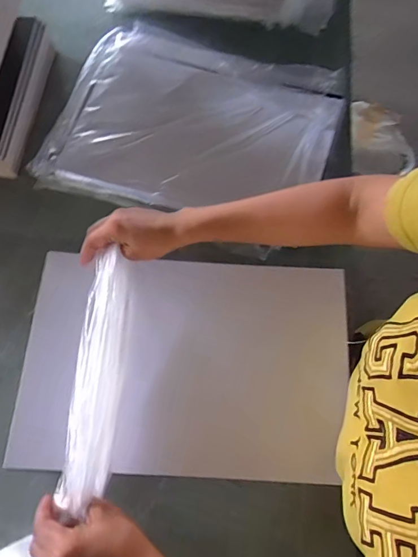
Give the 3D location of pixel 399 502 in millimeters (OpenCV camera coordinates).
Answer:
(133, 157, 275)

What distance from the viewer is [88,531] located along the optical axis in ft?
1.17

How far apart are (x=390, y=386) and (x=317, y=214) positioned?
18.8 cm

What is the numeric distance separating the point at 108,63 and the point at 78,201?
0.819 feet

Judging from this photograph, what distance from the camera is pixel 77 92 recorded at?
64.3 centimetres

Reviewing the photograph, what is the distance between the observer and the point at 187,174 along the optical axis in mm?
594

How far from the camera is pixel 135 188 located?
1.857ft

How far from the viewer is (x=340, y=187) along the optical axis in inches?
16.28

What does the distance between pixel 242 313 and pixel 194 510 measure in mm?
245

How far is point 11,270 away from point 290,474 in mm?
455

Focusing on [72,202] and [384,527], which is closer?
[384,527]

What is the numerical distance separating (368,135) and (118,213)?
3.311 ft

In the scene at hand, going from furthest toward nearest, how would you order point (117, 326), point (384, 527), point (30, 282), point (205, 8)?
1. point (205, 8)
2. point (30, 282)
3. point (117, 326)
4. point (384, 527)

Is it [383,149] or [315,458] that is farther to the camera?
[383,149]

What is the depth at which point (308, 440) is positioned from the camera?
1.492 feet

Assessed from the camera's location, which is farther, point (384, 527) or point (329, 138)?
point (329, 138)

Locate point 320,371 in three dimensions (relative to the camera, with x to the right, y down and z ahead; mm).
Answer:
(134, 112, 472)

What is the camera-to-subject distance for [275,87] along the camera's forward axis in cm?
63.2

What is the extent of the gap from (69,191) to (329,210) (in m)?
0.37

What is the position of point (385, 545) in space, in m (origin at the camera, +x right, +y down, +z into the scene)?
(0.123, 0.187, 0.275)

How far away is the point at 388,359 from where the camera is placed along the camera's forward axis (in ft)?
1.03

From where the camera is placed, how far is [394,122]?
3.742 ft

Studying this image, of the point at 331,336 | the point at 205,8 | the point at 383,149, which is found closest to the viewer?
the point at 331,336
